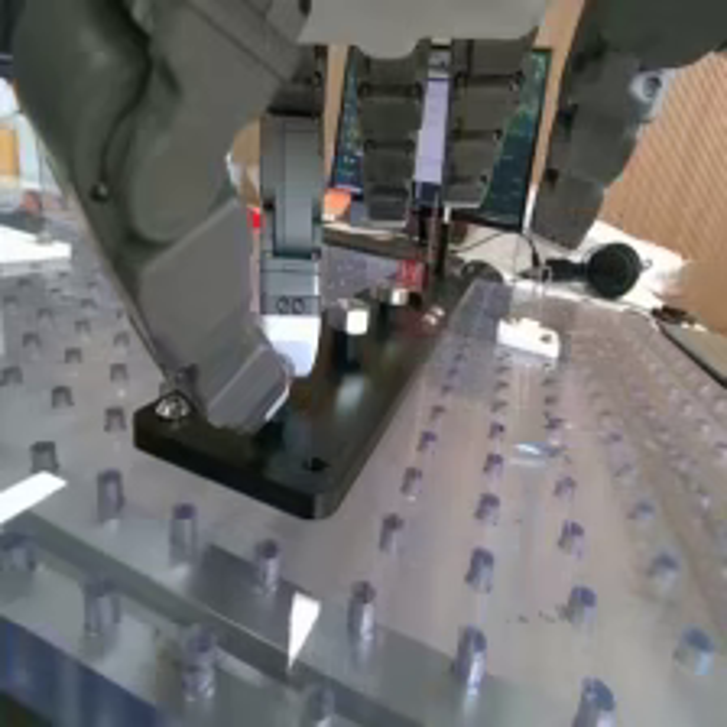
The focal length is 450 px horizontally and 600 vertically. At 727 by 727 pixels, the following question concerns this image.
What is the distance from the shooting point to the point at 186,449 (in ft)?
0.42

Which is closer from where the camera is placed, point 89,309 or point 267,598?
point 267,598

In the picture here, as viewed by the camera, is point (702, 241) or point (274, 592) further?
point (702, 241)

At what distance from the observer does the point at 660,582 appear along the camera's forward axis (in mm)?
119

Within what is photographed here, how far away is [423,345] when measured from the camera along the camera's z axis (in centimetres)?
23.8

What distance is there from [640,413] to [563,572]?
0.14 metres

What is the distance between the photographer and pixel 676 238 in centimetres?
229.8

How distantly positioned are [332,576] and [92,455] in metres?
0.08

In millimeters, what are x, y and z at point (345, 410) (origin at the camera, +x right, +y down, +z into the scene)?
(-8, 13, 160)

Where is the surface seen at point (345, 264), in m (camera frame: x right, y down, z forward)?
(-0.024, -0.077, 0.466)

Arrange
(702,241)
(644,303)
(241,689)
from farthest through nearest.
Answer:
1. (702,241)
2. (644,303)
3. (241,689)

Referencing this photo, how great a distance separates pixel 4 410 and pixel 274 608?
0.370ft

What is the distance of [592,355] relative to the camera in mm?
301

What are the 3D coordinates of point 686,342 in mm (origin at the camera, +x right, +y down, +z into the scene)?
(292, -14, 405)

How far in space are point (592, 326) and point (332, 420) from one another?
0.31 m

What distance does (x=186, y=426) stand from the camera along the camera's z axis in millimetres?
135

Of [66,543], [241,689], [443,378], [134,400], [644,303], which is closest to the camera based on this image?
[241,689]

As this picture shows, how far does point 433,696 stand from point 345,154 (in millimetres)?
1270

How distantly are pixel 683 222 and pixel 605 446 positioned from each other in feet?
8.71

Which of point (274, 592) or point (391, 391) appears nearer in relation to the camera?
point (274, 592)

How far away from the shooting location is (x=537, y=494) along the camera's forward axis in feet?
0.48

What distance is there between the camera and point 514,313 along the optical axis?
1.228 feet

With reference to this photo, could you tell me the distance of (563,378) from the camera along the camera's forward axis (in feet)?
0.82
